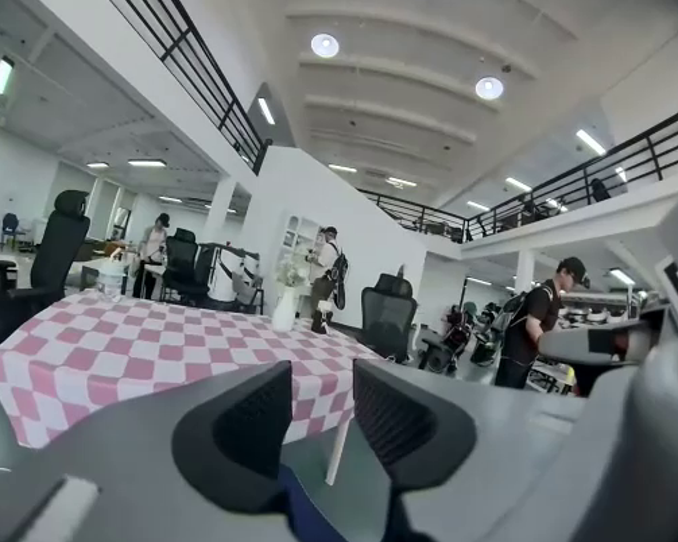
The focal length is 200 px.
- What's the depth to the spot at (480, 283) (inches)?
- 227.1 in
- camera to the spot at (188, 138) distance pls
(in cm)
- 197.7 cm
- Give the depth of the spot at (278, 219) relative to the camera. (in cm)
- 342.0 cm
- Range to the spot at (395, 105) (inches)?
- 170.9 in
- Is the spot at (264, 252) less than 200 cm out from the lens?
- No
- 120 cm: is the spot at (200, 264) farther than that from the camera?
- Yes
